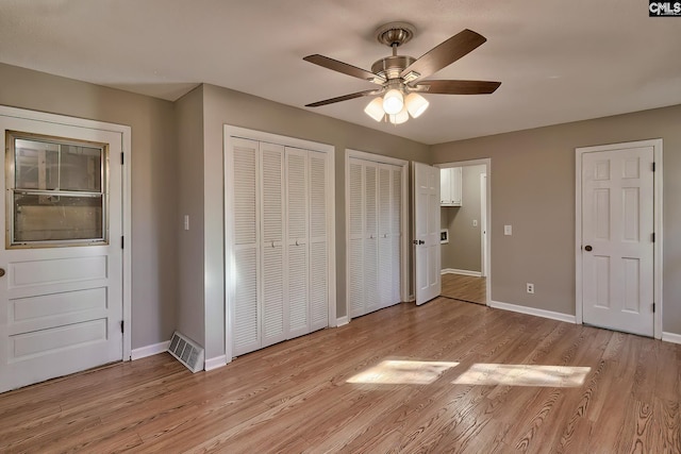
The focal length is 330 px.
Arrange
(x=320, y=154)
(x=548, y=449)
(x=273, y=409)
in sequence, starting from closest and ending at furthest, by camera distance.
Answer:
(x=548, y=449), (x=273, y=409), (x=320, y=154)

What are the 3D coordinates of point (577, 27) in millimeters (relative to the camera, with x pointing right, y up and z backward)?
(1361, 1150, -1887)

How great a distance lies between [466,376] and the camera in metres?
2.58

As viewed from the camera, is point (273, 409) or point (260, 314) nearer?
point (273, 409)

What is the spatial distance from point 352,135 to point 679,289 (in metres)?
3.70

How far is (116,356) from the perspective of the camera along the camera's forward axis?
2.84 m

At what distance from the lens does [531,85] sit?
2.74 m

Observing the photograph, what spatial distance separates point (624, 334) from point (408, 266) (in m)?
2.44

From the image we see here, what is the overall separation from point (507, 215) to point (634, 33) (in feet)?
8.66

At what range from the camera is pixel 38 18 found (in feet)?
5.91

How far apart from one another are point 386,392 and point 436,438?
1.73 ft

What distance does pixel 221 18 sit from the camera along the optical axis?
1816 millimetres

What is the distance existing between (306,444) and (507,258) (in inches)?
141

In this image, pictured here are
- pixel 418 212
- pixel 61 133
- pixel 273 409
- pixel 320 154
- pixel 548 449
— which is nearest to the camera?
pixel 548 449

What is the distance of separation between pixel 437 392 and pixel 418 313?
1876mm

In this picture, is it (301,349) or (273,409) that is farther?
(301,349)

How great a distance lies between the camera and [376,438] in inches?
74.4

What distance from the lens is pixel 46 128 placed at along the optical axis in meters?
2.49

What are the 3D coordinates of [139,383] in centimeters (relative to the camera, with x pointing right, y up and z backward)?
(-153, -119, -250)

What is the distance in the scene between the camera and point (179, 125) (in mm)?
3049

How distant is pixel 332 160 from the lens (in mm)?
3648

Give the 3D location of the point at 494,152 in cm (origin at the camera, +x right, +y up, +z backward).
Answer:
(207, 100, -441)

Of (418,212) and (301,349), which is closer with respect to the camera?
(301,349)
